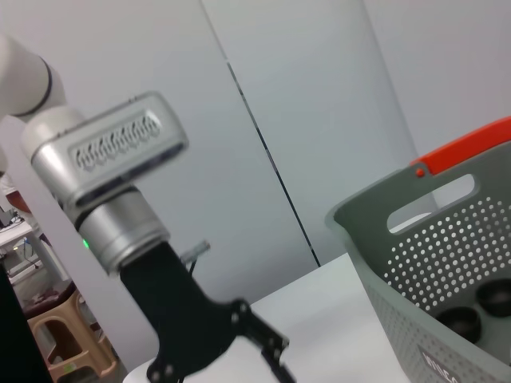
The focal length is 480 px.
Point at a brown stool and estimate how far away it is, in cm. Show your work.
Pixel: (53, 309)
Edge pixels: (46, 291), (84, 366)
Size in the image = sqrt((84 - 46)^2 + (366 - 291)^2) = 84 px
Real size ≈ 40.6 cm
Depth = focal length * real size / size in the image = 480 * 40.6 / 84 = 232.0 cm
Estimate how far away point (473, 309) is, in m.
0.513
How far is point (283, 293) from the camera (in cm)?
79.4
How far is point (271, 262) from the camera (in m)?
0.854
